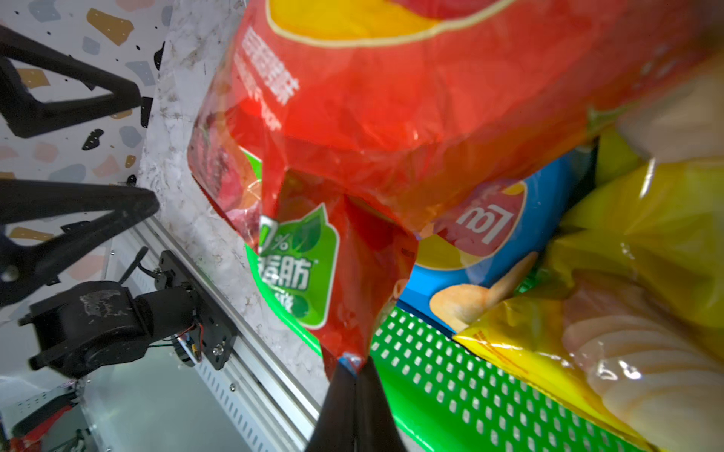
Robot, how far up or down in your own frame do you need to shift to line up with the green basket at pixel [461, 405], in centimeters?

5.9 down

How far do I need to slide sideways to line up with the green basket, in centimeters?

5.8 right

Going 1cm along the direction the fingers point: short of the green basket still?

yep

